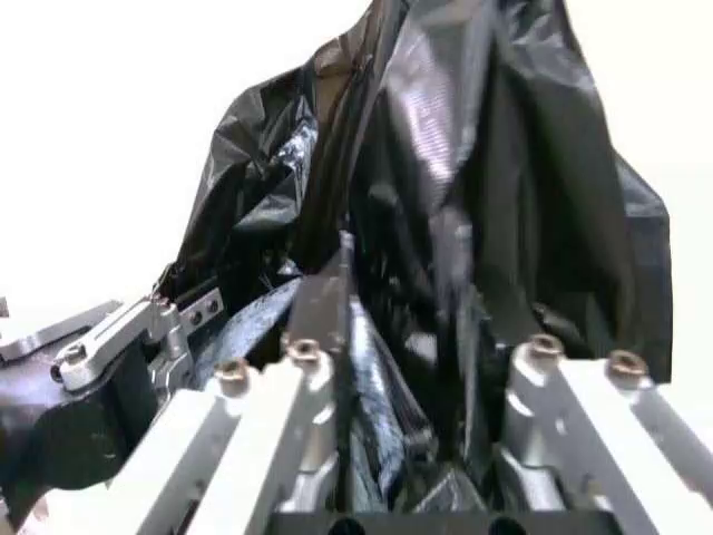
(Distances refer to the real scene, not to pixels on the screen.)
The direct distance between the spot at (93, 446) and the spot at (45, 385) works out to 2 cm.
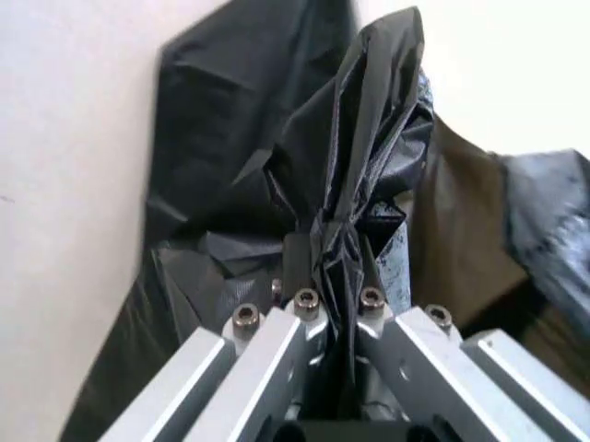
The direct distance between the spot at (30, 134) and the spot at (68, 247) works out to 9 cm.
